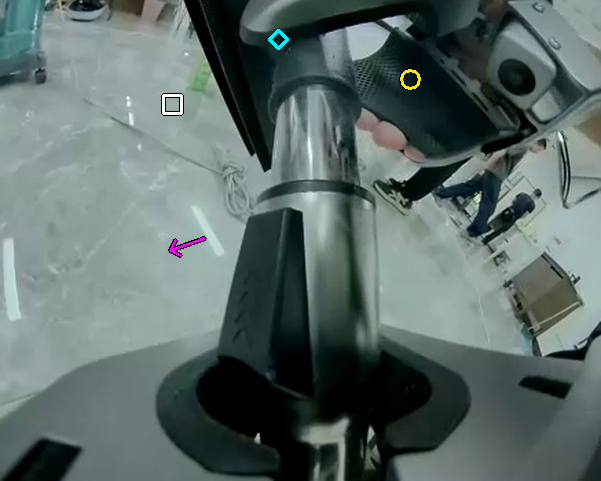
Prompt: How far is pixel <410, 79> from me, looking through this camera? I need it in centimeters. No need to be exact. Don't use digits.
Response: nine centimetres

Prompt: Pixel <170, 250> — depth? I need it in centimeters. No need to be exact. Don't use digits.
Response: thirty-five centimetres

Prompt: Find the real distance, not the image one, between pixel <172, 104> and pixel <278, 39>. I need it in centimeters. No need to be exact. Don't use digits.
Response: eighty-four centimetres

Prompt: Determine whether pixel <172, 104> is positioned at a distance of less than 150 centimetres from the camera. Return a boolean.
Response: true

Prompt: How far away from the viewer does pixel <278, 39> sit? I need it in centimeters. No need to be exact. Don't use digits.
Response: six centimetres

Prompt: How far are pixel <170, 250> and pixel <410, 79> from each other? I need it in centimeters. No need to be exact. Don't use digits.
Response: forty-two centimetres

